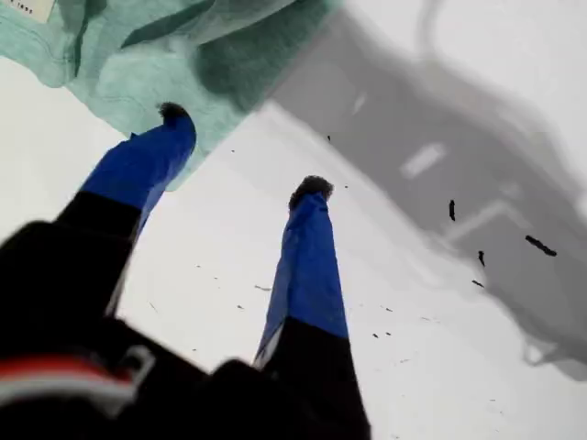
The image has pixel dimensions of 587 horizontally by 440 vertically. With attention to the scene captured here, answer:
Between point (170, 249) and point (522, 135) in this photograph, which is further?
point (170, 249)

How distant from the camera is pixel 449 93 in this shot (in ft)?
0.53

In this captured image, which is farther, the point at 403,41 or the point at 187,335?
the point at 187,335

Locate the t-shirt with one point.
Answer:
(138, 64)

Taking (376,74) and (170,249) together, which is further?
(170,249)

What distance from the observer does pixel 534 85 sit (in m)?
0.15

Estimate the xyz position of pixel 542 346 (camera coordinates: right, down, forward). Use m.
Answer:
(0.122, 0.061, 0.220)

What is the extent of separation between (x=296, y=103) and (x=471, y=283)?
0.381 feet

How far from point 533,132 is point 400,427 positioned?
225 mm

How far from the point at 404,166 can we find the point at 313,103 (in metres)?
0.05

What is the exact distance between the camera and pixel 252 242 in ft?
0.81

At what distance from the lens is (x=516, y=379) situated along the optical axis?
0.789 ft

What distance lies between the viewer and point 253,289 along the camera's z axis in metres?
0.27

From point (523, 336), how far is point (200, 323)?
0.20 m

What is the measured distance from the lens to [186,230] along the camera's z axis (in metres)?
0.26

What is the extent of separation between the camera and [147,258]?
0.960ft

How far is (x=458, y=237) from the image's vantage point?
0.649 ft

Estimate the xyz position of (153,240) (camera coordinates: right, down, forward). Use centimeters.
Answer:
(-8.5, 1.3, 27.9)
